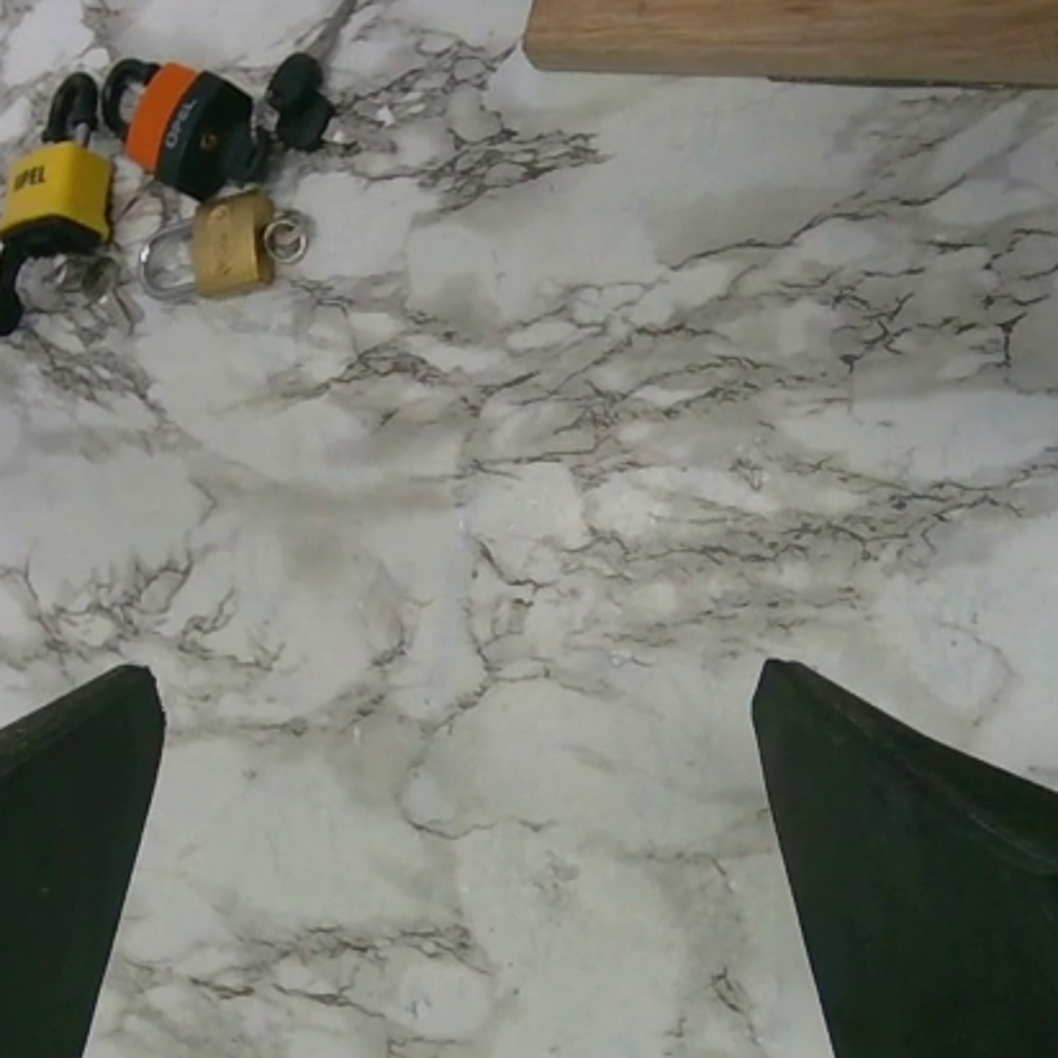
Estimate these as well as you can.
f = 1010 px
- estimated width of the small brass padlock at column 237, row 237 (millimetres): 37
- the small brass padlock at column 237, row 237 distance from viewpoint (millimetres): 382
